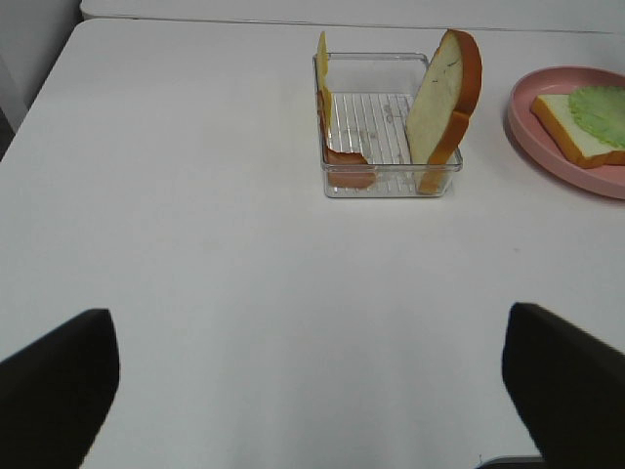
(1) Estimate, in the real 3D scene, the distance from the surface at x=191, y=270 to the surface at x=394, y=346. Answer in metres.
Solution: ~0.179 m
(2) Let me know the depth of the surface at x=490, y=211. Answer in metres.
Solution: ~0.478 m
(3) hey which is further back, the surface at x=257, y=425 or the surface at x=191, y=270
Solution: the surface at x=191, y=270
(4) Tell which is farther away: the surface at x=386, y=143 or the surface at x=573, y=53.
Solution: the surface at x=573, y=53
